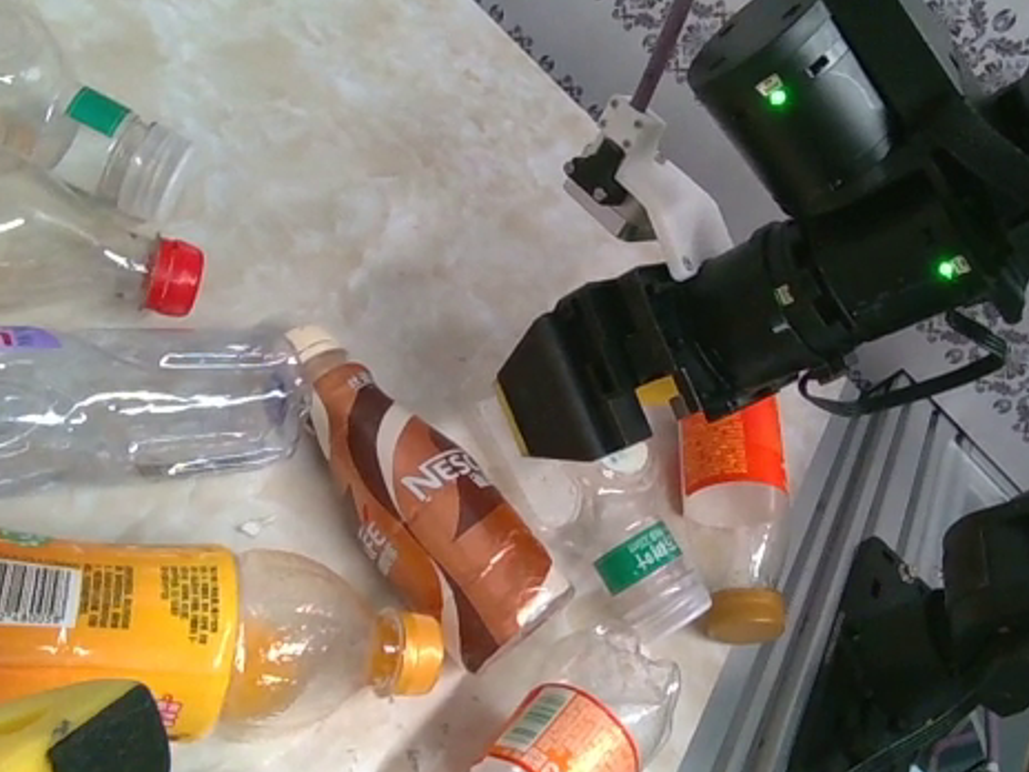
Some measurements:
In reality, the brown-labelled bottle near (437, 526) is fifty millimetres wide.
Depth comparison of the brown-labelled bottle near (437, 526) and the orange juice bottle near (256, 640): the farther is the brown-labelled bottle.
